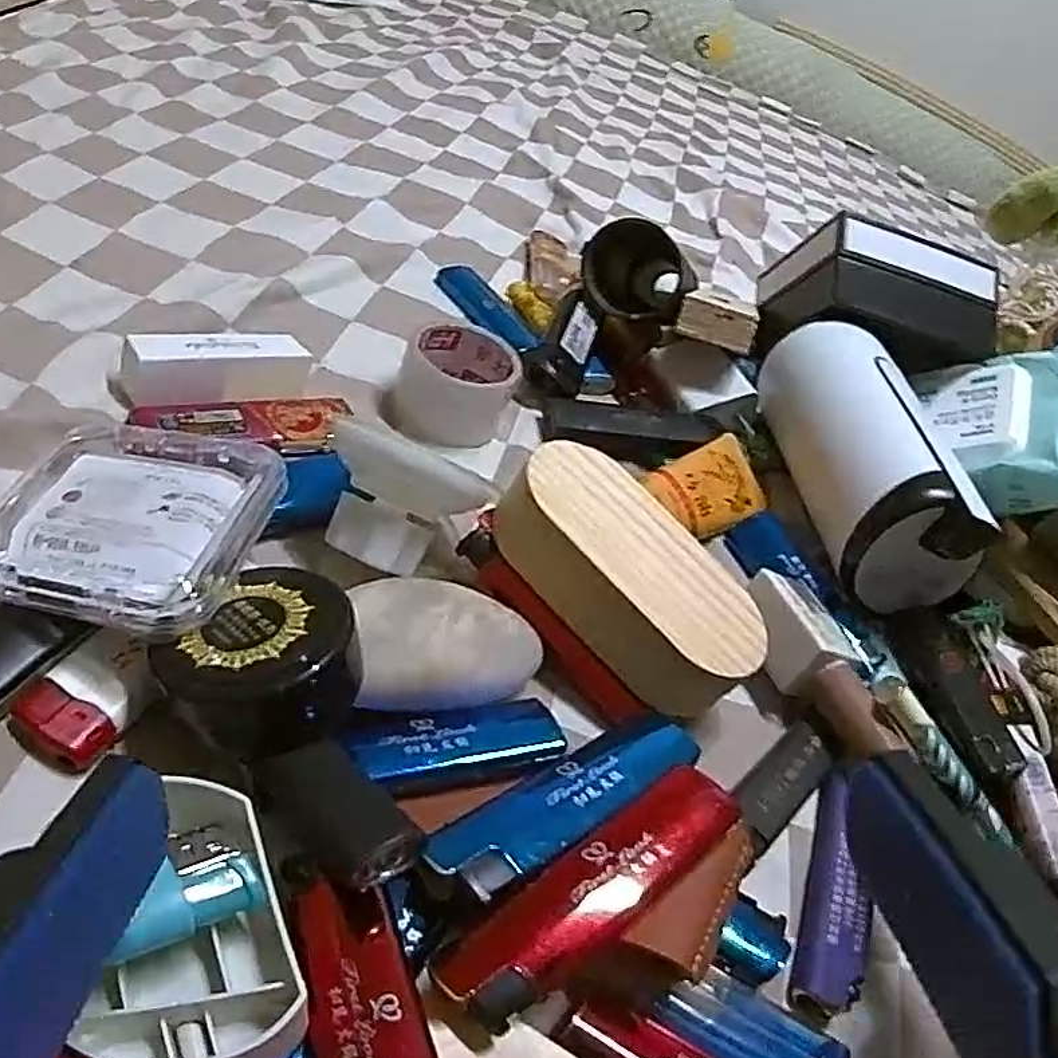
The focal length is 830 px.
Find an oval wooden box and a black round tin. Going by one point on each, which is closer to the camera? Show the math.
Oval wooden box: at (633, 574), depth ≈ 22.6 cm
Black round tin: at (255, 645), depth ≈ 17.1 cm
Depths: 17.1 < 22.6
Closer to the camera: black round tin
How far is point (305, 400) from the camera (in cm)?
27.8
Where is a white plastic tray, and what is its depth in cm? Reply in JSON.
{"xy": [203, 1001], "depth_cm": 11.8}
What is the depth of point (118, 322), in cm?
27.5
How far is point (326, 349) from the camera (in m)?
0.317
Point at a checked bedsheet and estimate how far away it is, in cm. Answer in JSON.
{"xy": [3, 169], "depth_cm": 31.3}
